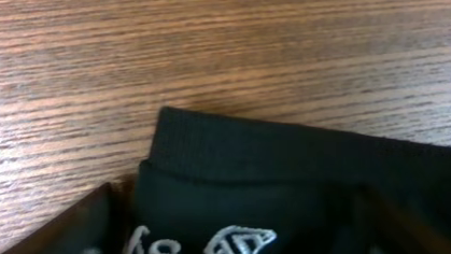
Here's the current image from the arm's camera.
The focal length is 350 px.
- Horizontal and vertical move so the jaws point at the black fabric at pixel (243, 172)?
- Right 2 mm, then up 4 mm
